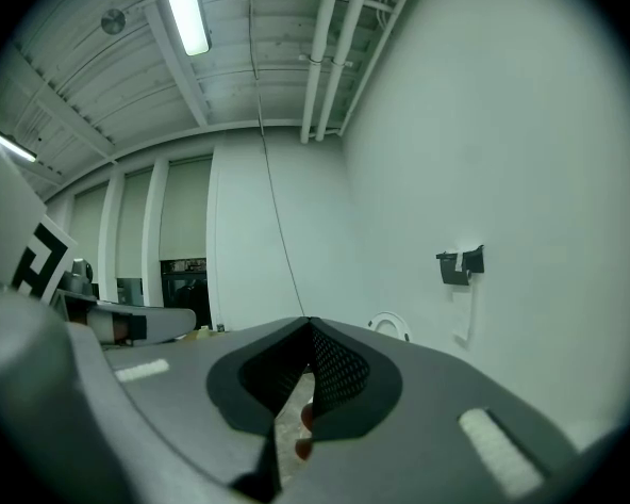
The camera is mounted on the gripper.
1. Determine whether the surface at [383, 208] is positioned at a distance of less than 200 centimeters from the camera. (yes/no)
Yes
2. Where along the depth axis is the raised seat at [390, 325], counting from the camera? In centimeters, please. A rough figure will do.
The depth is 78 centimeters.
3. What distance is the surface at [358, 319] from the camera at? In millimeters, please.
Looks like 1603 millimeters.
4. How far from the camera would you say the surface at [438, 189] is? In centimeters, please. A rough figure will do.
It's roughly 67 centimeters from the lens.
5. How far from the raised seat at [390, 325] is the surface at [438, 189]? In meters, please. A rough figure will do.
approx 0.75 meters
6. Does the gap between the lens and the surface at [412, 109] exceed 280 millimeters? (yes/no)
Yes
